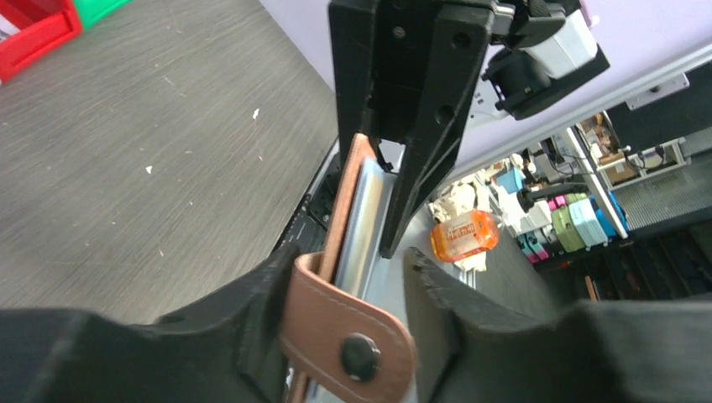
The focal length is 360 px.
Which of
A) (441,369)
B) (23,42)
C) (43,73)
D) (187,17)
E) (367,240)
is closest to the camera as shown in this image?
(441,369)

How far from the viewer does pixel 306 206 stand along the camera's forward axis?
2.062ft

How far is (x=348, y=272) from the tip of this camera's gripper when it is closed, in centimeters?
2.2

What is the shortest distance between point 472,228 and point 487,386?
0.846 m

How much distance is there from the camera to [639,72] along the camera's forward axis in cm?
74.4

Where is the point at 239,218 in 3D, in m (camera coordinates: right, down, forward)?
(-0.163, 0.021, 0.511)

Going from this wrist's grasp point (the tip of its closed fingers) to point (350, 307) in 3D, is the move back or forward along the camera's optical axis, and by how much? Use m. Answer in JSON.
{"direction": "back", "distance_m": 0.047}

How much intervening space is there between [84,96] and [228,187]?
0.643 ft

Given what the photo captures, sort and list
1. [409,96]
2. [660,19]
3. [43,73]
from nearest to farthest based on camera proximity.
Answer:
[409,96] < [43,73] < [660,19]

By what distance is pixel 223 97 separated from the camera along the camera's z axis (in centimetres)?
58.1

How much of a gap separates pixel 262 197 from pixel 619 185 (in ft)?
18.885

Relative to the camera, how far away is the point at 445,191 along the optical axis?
1012 mm

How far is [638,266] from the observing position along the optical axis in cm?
444.4

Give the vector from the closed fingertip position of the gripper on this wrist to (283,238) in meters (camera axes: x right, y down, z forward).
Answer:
(-0.109, 0.036, 0.410)

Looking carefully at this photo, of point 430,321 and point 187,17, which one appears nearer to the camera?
point 430,321

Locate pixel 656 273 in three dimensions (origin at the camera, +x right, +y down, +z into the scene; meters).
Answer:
(3.647, 0.841, 4.353)

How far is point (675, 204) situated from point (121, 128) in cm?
587.1

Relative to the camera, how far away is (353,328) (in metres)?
0.102

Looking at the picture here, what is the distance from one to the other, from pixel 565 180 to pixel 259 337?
114.7 cm

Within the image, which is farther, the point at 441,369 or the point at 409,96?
the point at 409,96

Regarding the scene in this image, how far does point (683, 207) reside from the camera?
4.381m

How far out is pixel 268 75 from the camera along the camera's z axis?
697mm

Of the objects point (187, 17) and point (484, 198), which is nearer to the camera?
point (187, 17)

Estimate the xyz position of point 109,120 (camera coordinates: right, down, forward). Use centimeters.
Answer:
(-29.0, -9.8, 42.3)

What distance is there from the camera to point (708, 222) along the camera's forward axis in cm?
421.4

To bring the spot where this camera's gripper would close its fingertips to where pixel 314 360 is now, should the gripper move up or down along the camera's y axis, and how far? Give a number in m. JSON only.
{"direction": "down", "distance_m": 0.028}

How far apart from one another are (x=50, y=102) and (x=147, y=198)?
136 millimetres
